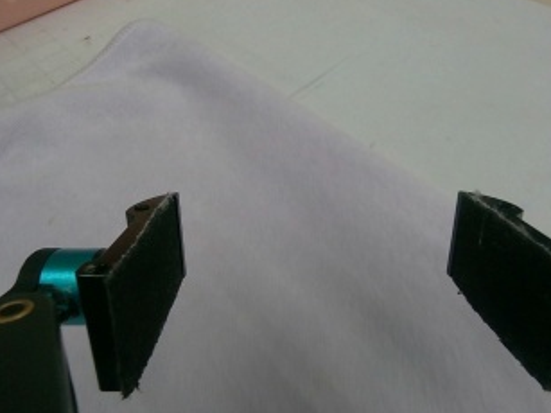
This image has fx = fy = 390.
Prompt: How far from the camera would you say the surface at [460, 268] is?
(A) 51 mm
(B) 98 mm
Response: B

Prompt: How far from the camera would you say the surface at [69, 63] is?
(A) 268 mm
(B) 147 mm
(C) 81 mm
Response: A

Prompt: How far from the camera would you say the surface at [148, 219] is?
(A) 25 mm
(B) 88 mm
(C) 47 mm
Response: B

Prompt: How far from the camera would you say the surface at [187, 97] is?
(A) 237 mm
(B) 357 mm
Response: A

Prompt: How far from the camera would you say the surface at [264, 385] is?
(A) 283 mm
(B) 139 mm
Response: B

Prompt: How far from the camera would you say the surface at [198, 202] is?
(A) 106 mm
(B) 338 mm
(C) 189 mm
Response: C

